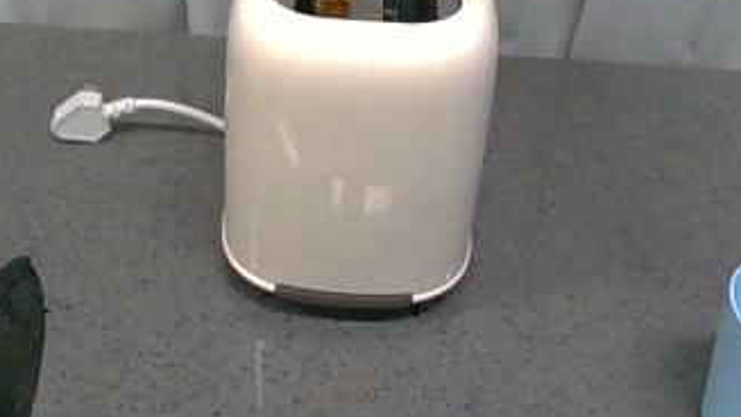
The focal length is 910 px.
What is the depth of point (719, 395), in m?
0.398
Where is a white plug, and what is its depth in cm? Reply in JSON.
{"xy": [82, 116], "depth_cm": 58.3}
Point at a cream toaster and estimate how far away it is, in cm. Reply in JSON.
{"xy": [361, 103], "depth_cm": 39.9}
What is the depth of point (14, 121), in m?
0.609
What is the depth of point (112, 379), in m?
0.431
